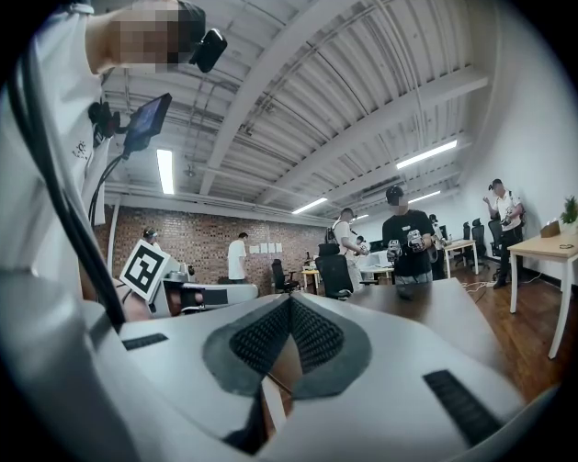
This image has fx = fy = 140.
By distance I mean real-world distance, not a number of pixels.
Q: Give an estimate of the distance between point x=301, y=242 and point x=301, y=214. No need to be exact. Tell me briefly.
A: Close to 1.1 m.
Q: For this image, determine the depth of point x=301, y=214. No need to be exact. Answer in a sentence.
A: That's 4.9 m.
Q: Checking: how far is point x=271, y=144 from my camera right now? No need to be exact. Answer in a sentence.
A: Point x=271, y=144 sits about 2.1 m away.
